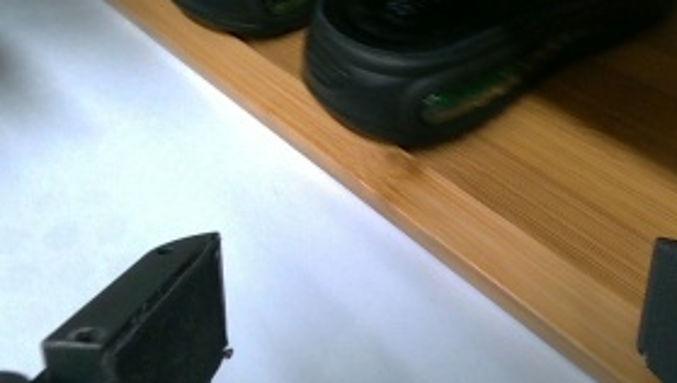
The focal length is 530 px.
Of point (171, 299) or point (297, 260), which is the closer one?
point (171, 299)

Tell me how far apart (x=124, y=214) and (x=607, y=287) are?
15.7cm

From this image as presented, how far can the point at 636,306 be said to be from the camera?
134mm

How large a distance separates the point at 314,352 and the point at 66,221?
0.341 feet

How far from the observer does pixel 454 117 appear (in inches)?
6.84

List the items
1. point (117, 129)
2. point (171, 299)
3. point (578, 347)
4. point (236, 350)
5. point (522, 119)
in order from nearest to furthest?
point (171, 299) < point (578, 347) < point (236, 350) < point (522, 119) < point (117, 129)

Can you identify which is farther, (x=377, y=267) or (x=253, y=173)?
(x=253, y=173)

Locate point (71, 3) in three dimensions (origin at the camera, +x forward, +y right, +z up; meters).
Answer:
(0.284, -0.135, 0.095)

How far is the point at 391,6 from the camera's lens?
18.3cm

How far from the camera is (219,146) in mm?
203

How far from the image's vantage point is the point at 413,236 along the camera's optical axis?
0.527ft

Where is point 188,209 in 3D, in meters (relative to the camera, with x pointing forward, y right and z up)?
(0.185, -0.051, -0.007)

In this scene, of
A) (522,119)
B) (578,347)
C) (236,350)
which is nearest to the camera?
(578,347)

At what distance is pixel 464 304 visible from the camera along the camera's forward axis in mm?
147

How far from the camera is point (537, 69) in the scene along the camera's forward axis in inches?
7.31

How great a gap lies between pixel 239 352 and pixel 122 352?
0.089 m

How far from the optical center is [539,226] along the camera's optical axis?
154 millimetres

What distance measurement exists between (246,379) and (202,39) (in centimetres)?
15.1

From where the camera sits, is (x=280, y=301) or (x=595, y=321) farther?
(x=280, y=301)

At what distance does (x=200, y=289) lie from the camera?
3.43 inches

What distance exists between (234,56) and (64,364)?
17.8 cm

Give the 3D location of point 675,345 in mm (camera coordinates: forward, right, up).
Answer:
(82, 56, -26)

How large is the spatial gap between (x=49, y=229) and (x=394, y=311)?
124 millimetres
